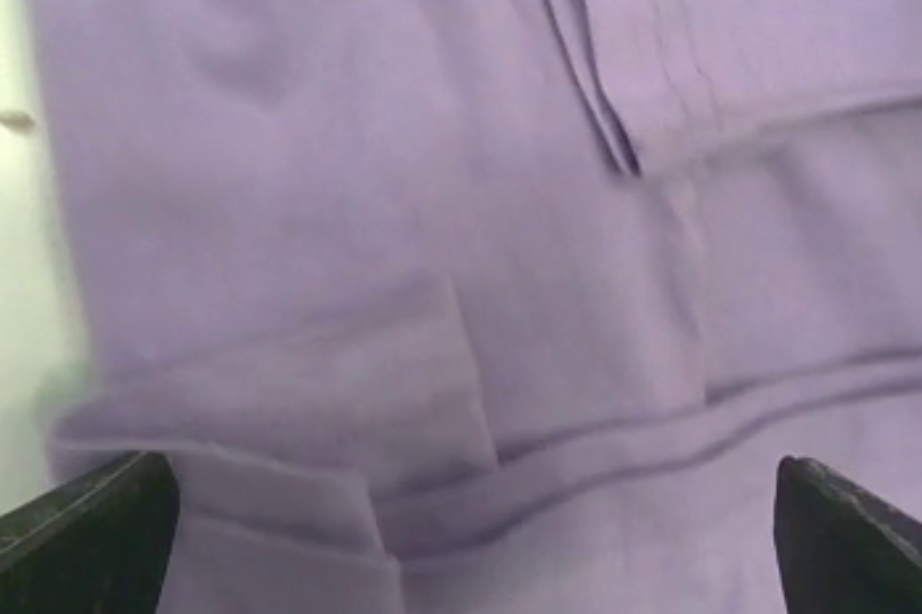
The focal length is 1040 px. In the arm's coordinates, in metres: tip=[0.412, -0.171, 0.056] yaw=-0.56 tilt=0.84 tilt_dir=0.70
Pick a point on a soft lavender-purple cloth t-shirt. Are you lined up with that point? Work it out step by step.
Soft lavender-purple cloth t-shirt: at (608, 88)
Spot straight below the gripper: (414, 440)
Offset right in the image ≈ 0.038 m
Offset up in the image ≈ 0.064 m
Image right, in the arm's axes = (cos(yaw), sin(yaw)) = (cos(-0.56), sin(-0.56)) = (0.847, -0.531)
Image up, in the arm's axes = (-sin(yaw), cos(yaw)) = (0.531, 0.847)
Move = offset right * image right + offset up * image up = 0.038 * (0.847, -0.531) + 0.064 * (0.531, 0.847) = (0.066, 0.034) m
Target = tip + move = (0.412, -0.171) + (0.066, 0.034) = (0.478, -0.137) m
Distance to move = sqrt(0.066^2 + 0.034^2) = 0.074 m
Lined up (within 0.02 m)? 0.074 >= 0.02, so no
